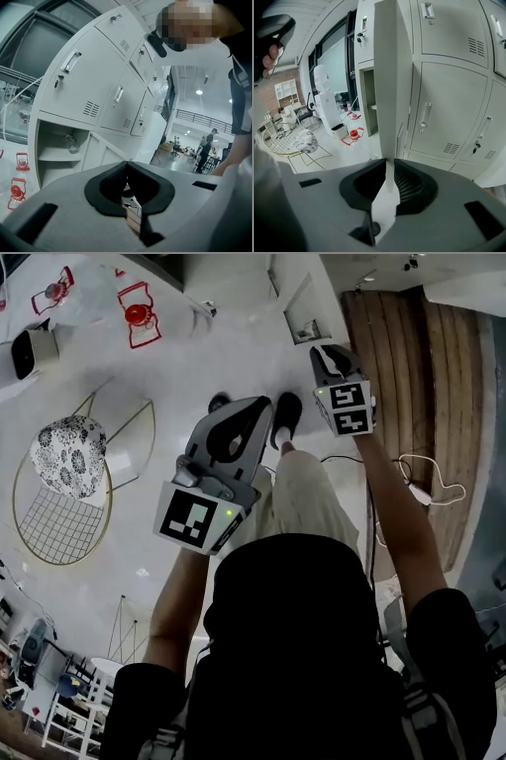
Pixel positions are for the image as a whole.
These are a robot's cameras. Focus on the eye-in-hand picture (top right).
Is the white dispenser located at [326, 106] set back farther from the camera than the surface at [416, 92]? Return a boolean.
true
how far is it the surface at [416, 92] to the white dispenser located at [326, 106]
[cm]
144.1 cm
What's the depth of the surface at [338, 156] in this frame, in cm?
103.1 cm
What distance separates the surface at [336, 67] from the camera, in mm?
1368 mm
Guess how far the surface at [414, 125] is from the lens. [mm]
308 mm
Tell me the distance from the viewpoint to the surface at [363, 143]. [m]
0.634 m
